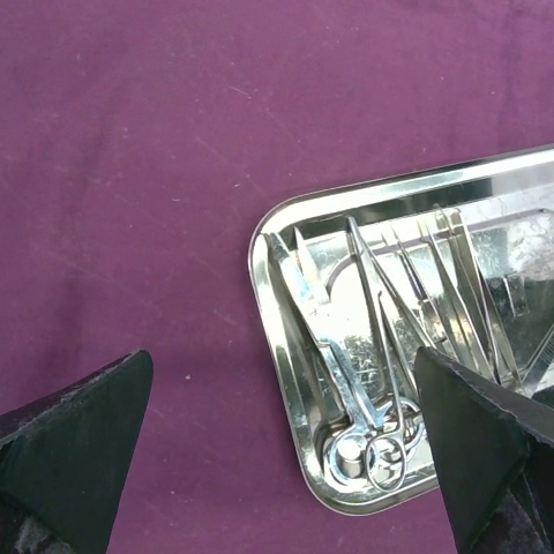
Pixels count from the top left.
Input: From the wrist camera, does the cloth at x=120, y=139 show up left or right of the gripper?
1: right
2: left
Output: 2
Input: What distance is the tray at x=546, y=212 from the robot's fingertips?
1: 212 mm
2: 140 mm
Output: 1
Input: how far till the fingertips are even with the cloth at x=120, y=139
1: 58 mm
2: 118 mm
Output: 2
